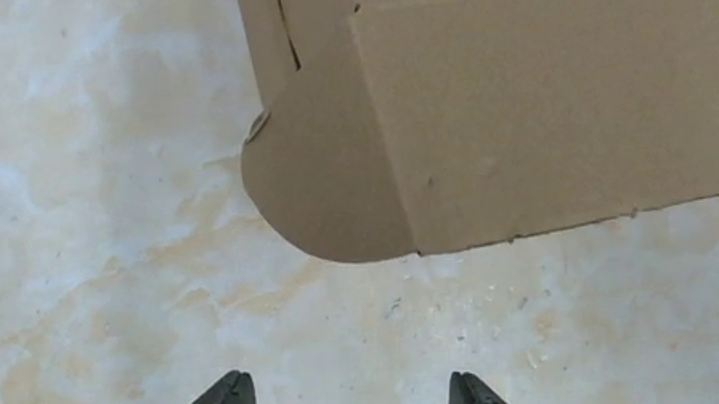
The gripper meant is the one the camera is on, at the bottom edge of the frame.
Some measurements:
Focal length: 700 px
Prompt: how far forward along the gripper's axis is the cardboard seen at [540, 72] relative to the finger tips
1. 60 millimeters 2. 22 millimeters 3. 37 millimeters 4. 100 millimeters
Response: 1

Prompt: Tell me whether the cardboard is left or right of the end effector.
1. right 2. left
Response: 1

